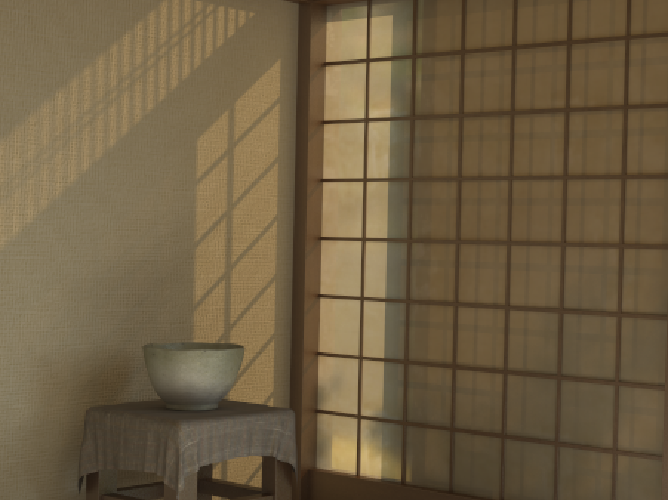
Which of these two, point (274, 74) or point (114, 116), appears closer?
point (114, 116)

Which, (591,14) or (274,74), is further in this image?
(274,74)

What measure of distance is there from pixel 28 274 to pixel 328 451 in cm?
157

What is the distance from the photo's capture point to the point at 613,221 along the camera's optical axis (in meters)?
4.68

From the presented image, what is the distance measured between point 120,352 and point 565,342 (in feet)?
5.51

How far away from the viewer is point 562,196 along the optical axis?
4.85 metres

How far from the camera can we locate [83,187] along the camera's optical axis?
498cm

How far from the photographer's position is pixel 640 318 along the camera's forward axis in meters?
4.60

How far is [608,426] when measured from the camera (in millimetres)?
4689

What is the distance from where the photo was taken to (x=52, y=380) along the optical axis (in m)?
4.90

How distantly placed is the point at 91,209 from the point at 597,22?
6.51ft

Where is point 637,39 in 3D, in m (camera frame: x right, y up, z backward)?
(1.08, 0.76, -4.63)

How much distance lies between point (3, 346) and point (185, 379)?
645 millimetres

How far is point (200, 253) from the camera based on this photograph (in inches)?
211

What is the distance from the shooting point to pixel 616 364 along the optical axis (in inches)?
183

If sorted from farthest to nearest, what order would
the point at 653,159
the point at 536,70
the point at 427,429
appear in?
1. the point at 427,429
2. the point at 536,70
3. the point at 653,159

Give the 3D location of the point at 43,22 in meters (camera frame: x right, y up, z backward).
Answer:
(-1.02, 0.80, -4.85)

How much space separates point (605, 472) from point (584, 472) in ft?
0.30

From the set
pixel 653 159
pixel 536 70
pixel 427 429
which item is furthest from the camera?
pixel 427 429

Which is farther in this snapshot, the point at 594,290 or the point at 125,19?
the point at 125,19

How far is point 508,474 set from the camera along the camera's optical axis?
5003 mm

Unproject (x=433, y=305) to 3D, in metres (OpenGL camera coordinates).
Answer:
(0.40, -0.22, -5.29)

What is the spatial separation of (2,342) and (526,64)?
7.06 feet
